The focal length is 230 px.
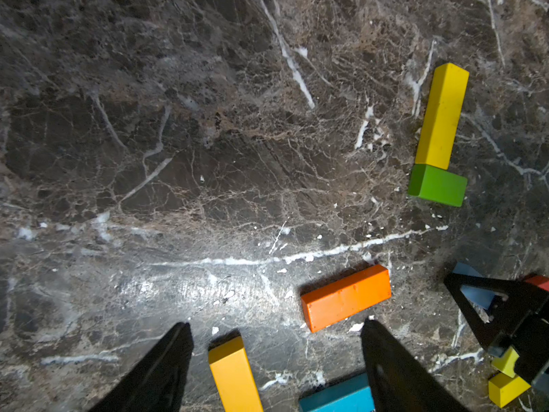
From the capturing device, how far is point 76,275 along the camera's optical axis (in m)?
0.161

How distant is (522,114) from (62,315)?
1.602 feet

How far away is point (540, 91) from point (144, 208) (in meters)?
0.450

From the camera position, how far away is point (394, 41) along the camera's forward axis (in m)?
0.209

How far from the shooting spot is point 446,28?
0.225 meters

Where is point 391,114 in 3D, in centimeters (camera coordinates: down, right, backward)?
(-8.2, 11.2, -21.9)

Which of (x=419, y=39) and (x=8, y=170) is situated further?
(x=419, y=39)

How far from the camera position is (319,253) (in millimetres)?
217

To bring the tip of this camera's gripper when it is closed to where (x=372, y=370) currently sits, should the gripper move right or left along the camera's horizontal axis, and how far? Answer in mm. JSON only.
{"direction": "right", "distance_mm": 37}

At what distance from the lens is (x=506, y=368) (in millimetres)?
309

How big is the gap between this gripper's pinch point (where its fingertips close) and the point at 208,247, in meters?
0.105

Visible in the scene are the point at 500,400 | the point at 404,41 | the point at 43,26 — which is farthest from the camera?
the point at 500,400

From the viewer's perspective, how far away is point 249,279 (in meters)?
0.200

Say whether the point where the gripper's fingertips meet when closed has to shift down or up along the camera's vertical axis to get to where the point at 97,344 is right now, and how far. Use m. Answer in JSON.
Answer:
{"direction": "down", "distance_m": 0.047}

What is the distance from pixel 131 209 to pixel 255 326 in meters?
0.137

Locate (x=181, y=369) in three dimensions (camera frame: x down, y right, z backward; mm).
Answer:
(57, -35, -88)

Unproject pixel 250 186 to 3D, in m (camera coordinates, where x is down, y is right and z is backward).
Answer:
(-0.015, -0.020, -0.189)

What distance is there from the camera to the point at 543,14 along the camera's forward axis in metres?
0.261

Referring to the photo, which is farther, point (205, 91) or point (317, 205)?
point (317, 205)

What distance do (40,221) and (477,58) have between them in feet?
1.345

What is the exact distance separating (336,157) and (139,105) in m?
0.159

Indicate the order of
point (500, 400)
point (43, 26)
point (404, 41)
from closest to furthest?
point (43, 26) < point (404, 41) < point (500, 400)

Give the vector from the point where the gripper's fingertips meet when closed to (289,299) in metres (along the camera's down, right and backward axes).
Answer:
(0.032, 0.013, -0.118)

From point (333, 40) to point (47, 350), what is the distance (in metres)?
0.307

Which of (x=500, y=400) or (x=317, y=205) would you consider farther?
(x=500, y=400)

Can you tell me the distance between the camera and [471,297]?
265mm

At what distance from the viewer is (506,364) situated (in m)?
0.308
